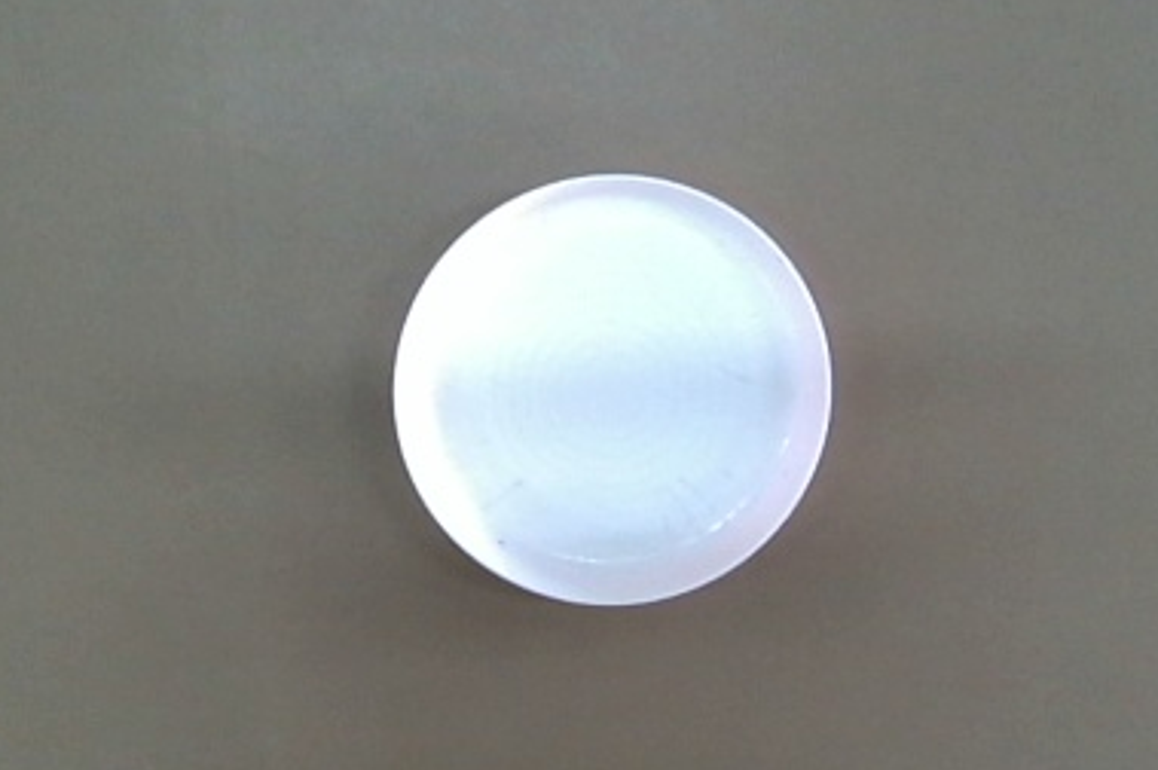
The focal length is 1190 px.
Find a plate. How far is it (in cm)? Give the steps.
Location: (612, 389)
Edge pixels: (395, 389), (829, 389)
Span in pixels = 829 - 395 = 434 px
Actual span ~ 18.5 cm
Depth = focal length * actual span / span in pixels = 1190 * 18.5 / 434 = 50.7 cm
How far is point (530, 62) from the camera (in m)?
0.489
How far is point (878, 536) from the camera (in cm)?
53.5
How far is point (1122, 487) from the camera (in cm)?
53.0
